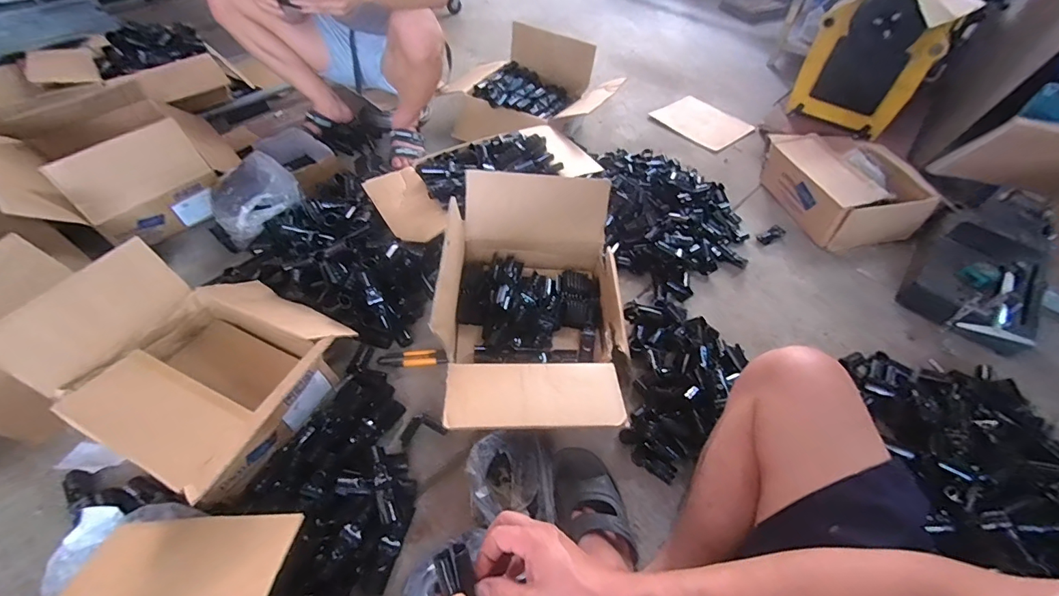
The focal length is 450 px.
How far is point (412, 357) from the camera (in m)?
0.92
